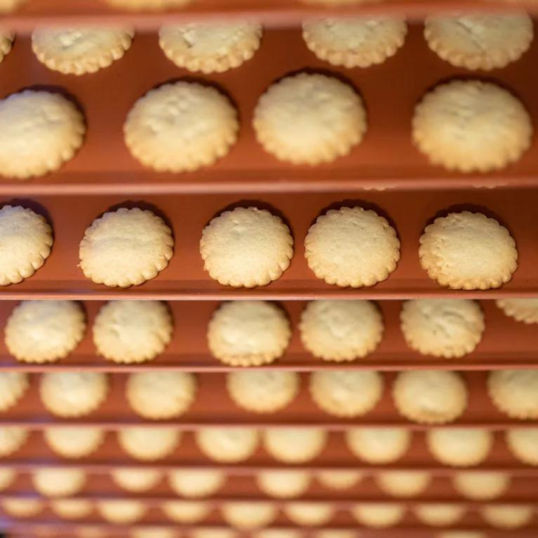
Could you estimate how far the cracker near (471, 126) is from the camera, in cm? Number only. 49.6
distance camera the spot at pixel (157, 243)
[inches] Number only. 21.7
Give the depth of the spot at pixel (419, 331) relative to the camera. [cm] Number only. 58.9
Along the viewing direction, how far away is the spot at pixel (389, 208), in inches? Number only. 22.0
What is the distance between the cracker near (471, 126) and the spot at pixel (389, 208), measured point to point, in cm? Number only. 8.3
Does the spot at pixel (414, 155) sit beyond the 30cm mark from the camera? yep
